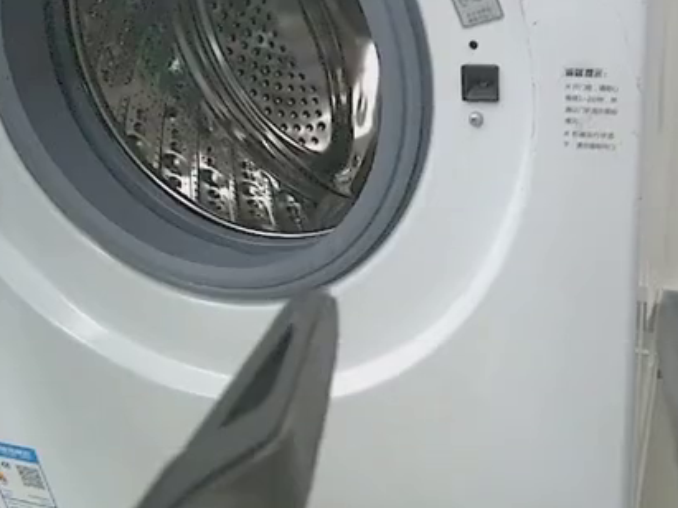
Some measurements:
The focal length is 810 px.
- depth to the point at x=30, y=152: 644 mm.
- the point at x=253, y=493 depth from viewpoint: 88 mm.
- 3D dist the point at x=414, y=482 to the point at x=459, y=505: 38 mm.
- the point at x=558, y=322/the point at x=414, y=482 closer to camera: The point at x=558, y=322.
